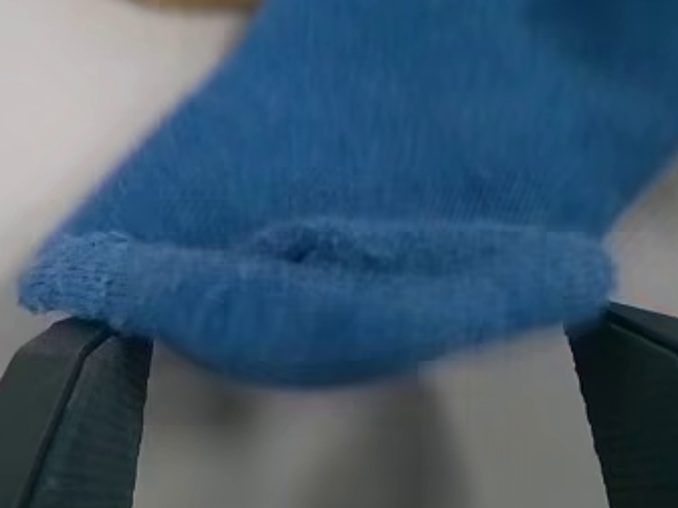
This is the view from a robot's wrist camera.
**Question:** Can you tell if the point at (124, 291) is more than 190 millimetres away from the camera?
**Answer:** No.

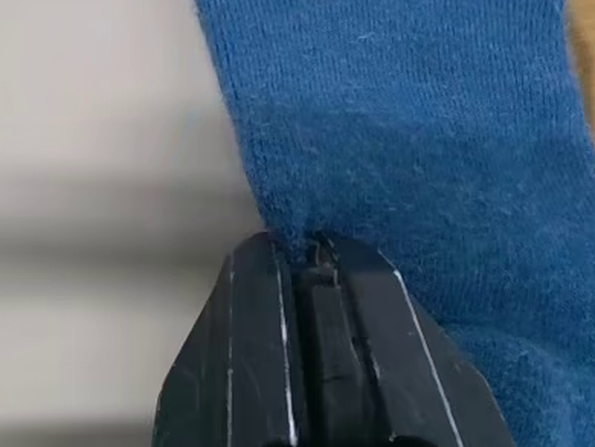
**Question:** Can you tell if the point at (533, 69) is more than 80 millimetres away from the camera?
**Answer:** Yes.

